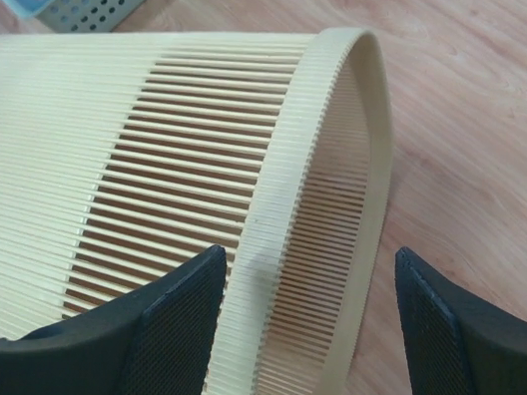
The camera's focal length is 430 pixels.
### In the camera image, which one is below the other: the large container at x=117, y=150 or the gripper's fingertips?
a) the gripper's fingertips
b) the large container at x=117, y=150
a) the gripper's fingertips

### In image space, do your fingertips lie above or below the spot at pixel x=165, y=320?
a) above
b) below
a) above

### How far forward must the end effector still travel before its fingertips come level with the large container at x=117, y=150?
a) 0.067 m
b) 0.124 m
a) 0.067 m

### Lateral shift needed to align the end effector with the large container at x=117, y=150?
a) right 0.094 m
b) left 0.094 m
b) left 0.094 m

